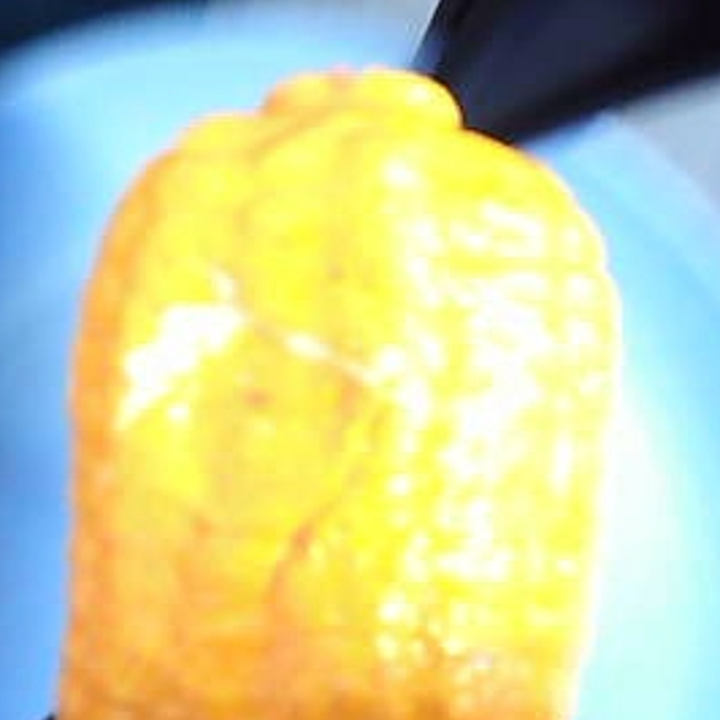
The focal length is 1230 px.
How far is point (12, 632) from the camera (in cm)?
21.0
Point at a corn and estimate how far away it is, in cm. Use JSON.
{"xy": [331, 591], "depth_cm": 8.1}
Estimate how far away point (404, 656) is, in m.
0.082
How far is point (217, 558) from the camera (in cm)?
8.2
